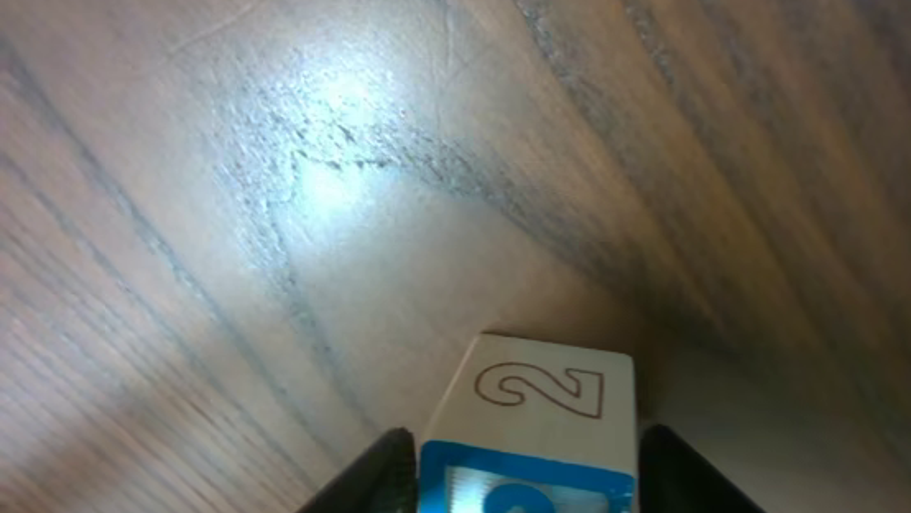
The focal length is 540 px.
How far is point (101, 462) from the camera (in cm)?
13.3
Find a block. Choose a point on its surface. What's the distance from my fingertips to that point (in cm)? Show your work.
Where the fingertips would meet: pixel (520, 468), depth ≈ 9.5 cm
Block: pixel (528, 449), depth ≈ 7.1 cm
Ahead = object depth - fingertip depth = 7.1 - 9.5 = -2.4 cm
Right of the fingertips ≈ 0.1 cm
Down from the fingertips ≈ -1.1 cm
Total distance = sqrt(ahead^2 + right^2 + down^2) = sqrt((-2.4)^2 + 0.1^2 + (-1.1)^2) = 2.6 cm
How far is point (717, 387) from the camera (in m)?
0.096
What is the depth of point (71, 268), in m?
0.112
